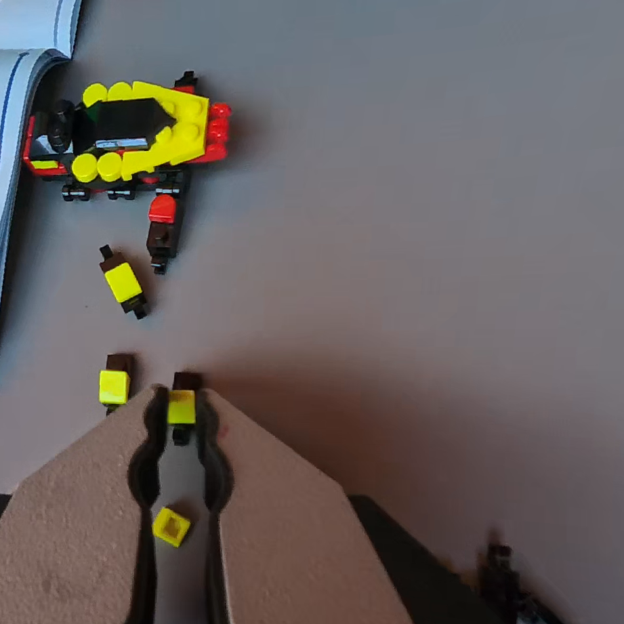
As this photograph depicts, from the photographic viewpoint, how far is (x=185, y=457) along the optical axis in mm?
149

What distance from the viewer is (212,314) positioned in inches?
6.73

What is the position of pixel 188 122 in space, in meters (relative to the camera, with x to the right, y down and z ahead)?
(-0.038, -0.053, 0.174)

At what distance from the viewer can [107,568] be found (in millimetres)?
70

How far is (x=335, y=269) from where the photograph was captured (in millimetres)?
182

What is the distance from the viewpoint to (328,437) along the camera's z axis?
0.512 feet

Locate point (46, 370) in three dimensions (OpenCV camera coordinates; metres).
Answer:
(-0.082, 0.018, 0.157)

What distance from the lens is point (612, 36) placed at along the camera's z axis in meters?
0.229

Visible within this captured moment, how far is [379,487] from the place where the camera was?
150 mm

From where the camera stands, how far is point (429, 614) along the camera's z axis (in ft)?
0.236

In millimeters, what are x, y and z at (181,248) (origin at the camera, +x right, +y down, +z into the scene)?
(-43, -19, 181)

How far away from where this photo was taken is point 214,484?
4.07 inches
